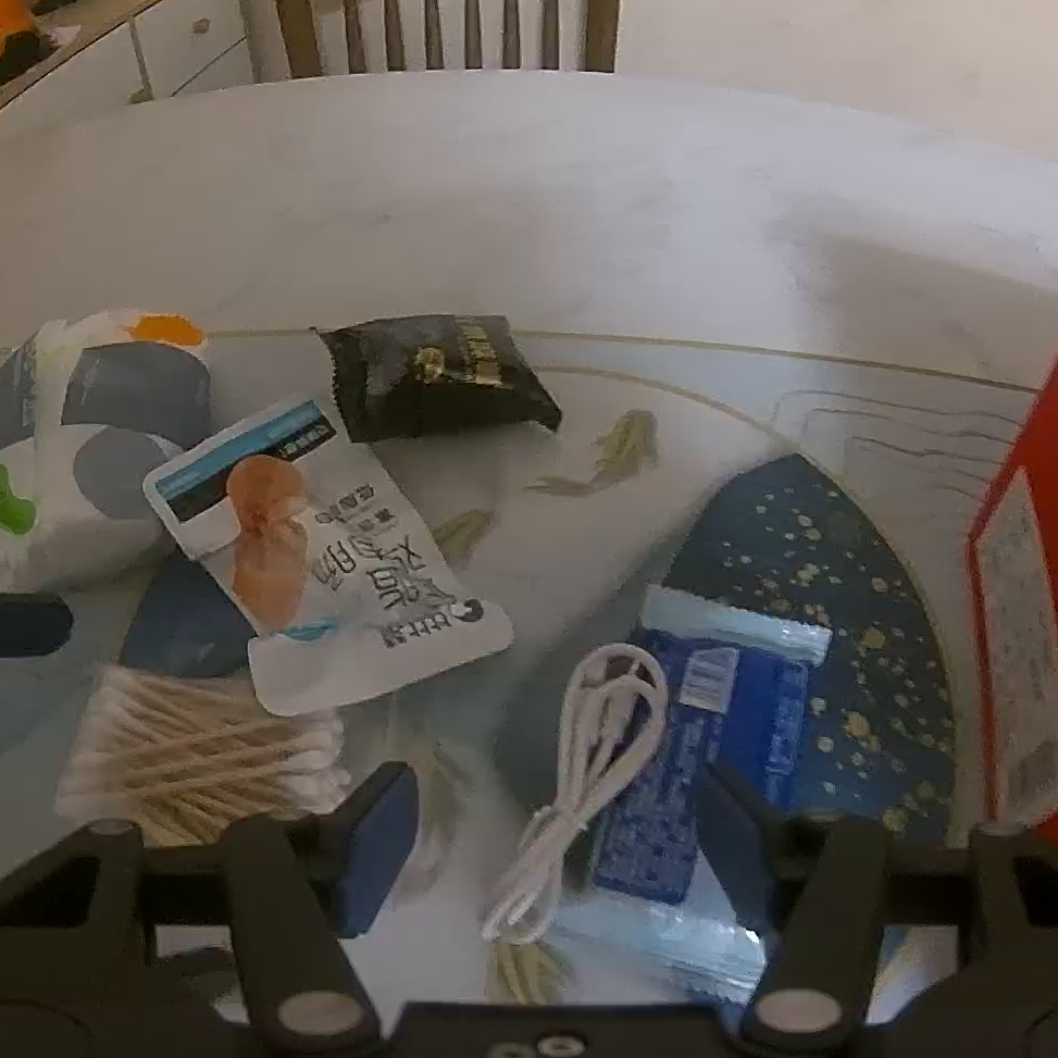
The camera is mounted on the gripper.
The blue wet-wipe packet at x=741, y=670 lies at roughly 19.3 centimetres from the camera.
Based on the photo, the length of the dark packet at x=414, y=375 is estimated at 6.1 centimetres.
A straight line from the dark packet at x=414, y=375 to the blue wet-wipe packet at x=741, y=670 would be 12.6 centimetres long.
